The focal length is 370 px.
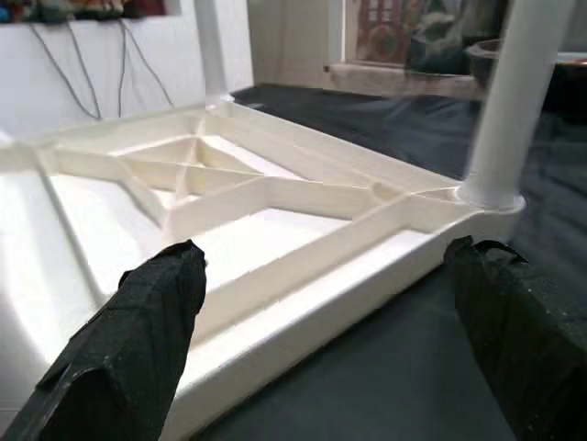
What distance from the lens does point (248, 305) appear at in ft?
0.630

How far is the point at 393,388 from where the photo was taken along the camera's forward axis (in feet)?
0.524

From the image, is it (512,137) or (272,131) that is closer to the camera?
(512,137)

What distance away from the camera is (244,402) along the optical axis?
6.19 inches

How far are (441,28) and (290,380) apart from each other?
0.933m

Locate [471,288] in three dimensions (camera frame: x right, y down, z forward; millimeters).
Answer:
(43, 17, 87)

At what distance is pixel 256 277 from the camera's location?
0.191 meters

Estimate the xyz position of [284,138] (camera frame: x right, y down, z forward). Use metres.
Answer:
(-0.010, -0.083, 0.382)

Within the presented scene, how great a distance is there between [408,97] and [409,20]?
339mm

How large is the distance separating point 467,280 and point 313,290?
0.123 meters

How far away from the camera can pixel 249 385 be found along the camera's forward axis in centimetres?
15.8

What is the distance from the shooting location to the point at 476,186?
235 mm

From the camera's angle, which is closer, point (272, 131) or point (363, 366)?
point (363, 366)

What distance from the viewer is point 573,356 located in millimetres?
59

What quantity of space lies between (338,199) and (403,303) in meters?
0.099

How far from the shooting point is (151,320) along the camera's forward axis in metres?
0.070

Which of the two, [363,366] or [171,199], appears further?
[171,199]

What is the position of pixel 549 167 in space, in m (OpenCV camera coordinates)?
(0.260, -0.051, 0.370)

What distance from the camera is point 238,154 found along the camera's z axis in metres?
0.397

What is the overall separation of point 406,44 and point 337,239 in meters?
0.849

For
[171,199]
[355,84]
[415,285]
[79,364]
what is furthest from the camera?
[355,84]

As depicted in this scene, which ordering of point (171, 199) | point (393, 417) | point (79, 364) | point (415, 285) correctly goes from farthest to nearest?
point (171, 199)
point (415, 285)
point (393, 417)
point (79, 364)

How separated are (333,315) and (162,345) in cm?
11.5
